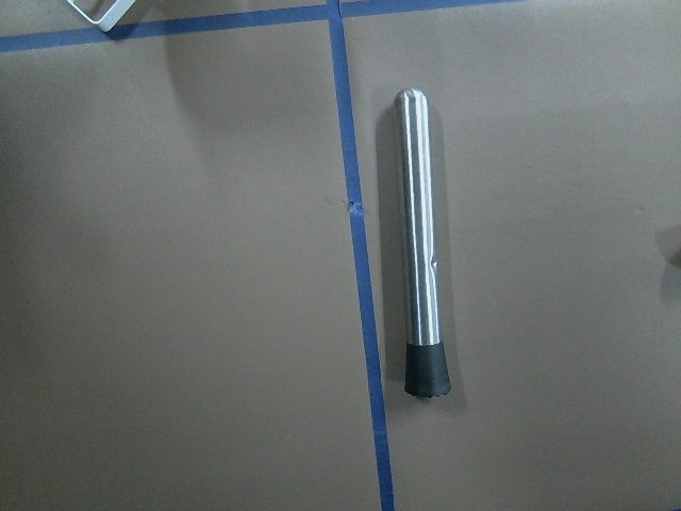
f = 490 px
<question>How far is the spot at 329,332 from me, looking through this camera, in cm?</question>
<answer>About 35.4 cm</answer>
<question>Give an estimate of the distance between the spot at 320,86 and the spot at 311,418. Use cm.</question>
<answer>About 23.5 cm</answer>
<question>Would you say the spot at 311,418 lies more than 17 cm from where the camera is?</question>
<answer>Yes</answer>
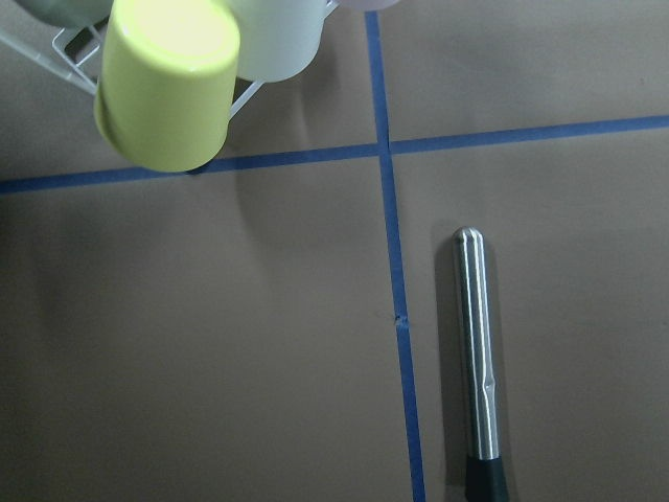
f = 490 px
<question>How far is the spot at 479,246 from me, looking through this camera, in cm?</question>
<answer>About 37.0 cm</answer>
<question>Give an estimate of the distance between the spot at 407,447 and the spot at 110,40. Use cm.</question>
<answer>About 33.5 cm</answer>
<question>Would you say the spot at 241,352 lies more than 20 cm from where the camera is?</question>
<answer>Yes</answer>
